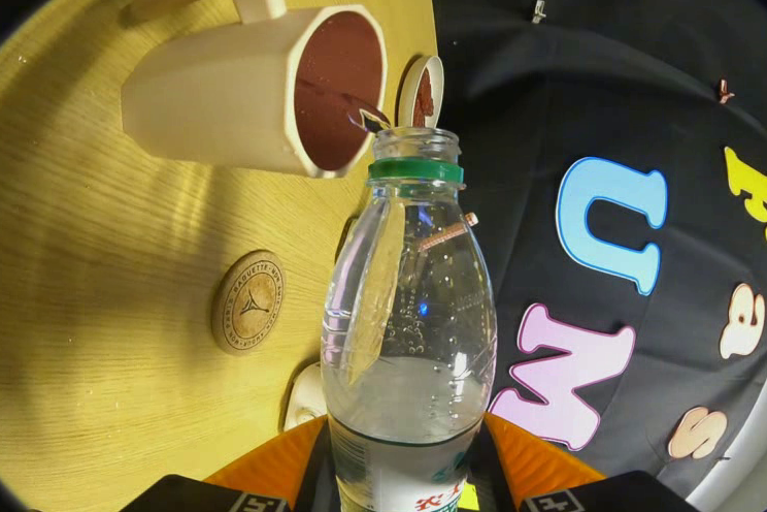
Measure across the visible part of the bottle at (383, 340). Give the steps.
Actual size ≈ 5.5 cm
Endpoints: (322, 340), (496, 340)
Apparent size = 496 − 322 = 174 px
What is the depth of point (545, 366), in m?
0.639
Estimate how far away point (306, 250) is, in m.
0.315
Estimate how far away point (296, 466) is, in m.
0.092
